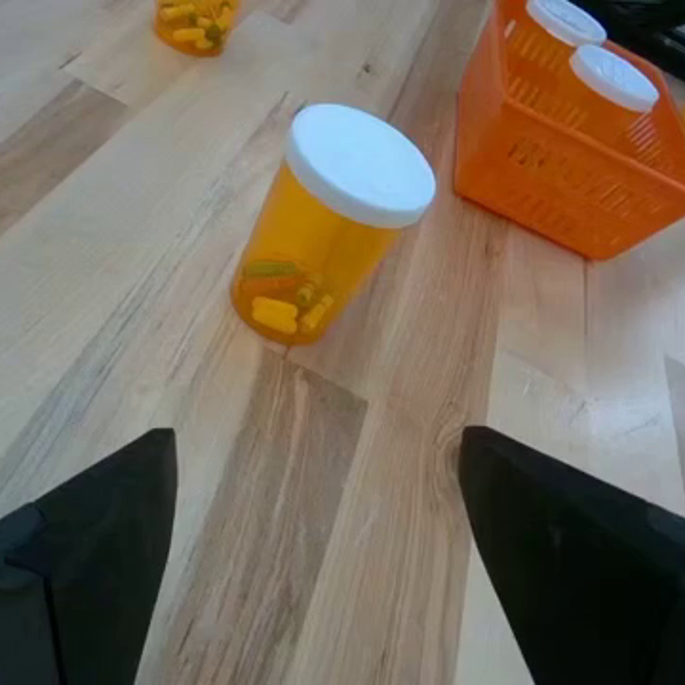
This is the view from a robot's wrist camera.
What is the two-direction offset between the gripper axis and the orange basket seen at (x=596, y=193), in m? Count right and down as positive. 0.139, -0.027
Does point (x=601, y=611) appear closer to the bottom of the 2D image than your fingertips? Yes
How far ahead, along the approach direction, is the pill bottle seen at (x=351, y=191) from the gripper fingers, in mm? 69
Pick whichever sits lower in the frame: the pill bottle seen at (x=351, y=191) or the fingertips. The fingertips
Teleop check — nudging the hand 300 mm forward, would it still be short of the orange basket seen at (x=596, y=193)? No
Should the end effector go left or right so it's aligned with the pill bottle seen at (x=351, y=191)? right
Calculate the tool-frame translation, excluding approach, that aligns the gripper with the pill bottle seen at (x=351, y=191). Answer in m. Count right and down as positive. 0.011, -0.039
